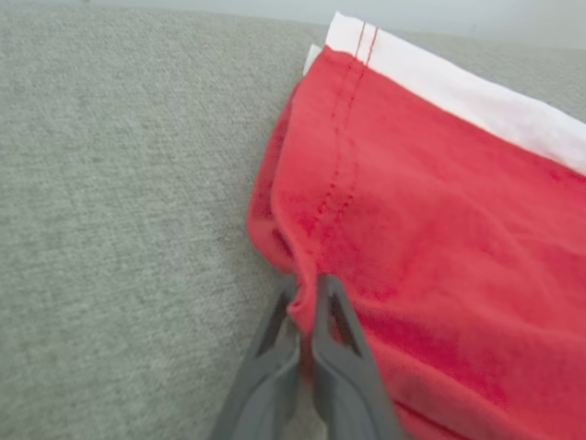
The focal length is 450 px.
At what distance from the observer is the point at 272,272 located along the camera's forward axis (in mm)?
101

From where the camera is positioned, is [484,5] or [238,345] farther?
[484,5]

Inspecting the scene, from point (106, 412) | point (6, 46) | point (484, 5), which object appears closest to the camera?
point (106, 412)

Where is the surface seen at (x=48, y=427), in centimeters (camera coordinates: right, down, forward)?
(-3.8, 3.2, 6.8)

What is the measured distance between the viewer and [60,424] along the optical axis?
6.9cm

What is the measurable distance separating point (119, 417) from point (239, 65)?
11.7 cm

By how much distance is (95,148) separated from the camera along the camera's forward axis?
0.354 ft

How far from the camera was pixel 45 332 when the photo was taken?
0.077 metres

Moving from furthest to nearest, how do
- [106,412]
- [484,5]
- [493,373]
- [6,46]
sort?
[484,5] > [6,46] > [493,373] > [106,412]

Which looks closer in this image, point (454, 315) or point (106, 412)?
point (106, 412)

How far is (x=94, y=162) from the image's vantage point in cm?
10.5

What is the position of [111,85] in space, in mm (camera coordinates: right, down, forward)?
(-50, -37, 126)

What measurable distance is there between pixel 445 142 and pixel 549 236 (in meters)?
0.047

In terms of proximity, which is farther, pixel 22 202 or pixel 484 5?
pixel 484 5

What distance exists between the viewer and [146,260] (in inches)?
3.63

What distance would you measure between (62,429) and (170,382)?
0.059ft

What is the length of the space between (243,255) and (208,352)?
25 mm

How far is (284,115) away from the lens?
141 millimetres

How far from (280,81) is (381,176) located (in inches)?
2.20

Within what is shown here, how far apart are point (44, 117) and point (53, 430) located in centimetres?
7.4

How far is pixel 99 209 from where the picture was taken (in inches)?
3.80

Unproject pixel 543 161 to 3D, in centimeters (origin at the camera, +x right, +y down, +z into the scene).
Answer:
(9.7, -2.3, 17.5)

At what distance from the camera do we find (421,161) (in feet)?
0.486
